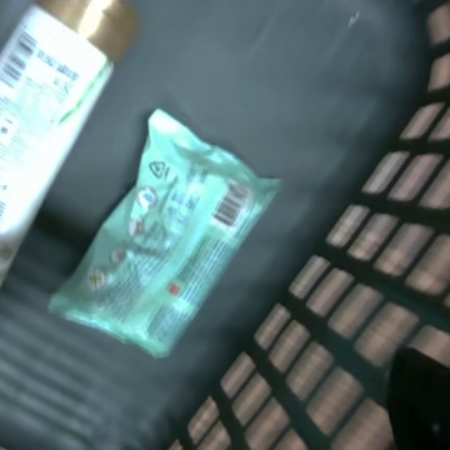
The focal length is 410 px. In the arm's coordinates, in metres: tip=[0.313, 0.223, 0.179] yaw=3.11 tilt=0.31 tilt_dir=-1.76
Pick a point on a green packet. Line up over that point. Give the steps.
Green packet: at (174, 231)
Spot straight below the gripper: (154, 247)
Error right in the picture ≈ 0.012 m
Error up in the picture ≈ 0.009 m
Picture right, in the arm's axes = (cos(yaw), sin(yaw)) = (cos(3.11), sin(3.11)) = (-1.000, 0.032)
Picture up, in the arm's axes = (-sin(yaw), cos(yaw)) = (-0.032, -1.000)
Move = error right * picture right + error up * picture up = 0.012 * (-1.000, 0.032) + 0.009 * (-0.032, -1.000) = (-0.012, -0.009) m
Goal = tip + move = (0.313, 0.223) + (-0.012, -0.009) = (0.301, 0.214) m
Distance to move = sqrt((-0.012)^2 + (-0.009)^2) = 0.015 m
Already lined up (within 0.02 m)? 0.015 < 0.02, so yes
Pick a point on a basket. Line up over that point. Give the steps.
Basket: at (426, 254)
Spot straight below the gripper: (154, 247)
Error right in the picture ≈ 0.116 m
Error up in the picture ≈ 0.012 m
Picture right, in the arm's axes = (cos(yaw), sin(yaw)) = (cos(3.11), sin(3.11)) = (-1.000, 0.032)
Picture up, in the arm's axes = (-sin(yaw), cos(yaw)) = (-0.032, -1.000)
Move = error right * picture right + error up * picture up = 0.116 * (-1.000, 0.032) + 0.012 * (-0.032, -1.000) = (-0.116, -0.008) m
Goal = tip + move = (0.313, 0.223) + (-0.116, -0.008) = (0.197, 0.215) m
Distance to move = sqrt((-0.116)^2 + (-0.008)^2) = 0.116 m
Already lined up (within 0.02 m)? 0.116 >= 0.02, so no
